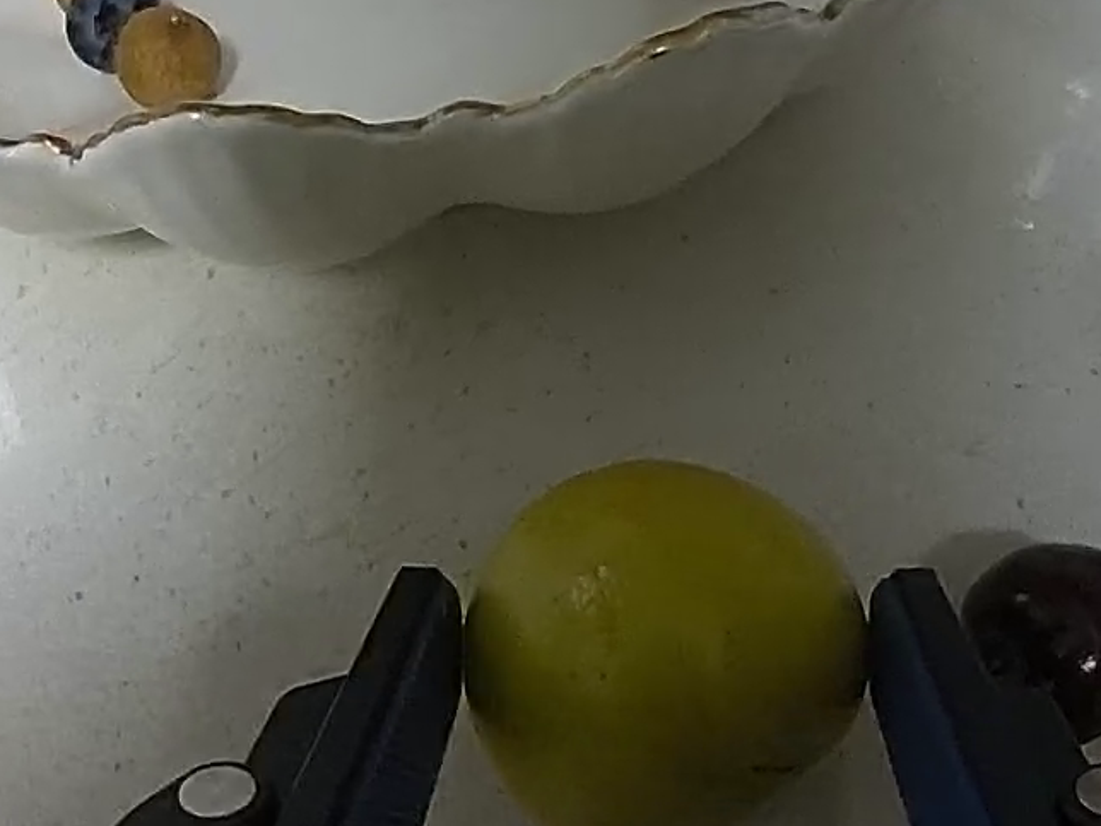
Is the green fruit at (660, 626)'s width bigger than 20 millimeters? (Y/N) Y
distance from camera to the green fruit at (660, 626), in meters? Estimated at 0.103 meters.
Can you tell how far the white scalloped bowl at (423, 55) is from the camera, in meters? 0.220 meters or so.
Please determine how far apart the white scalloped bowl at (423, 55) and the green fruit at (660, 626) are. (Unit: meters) Roughly 0.156 meters in a straight line.
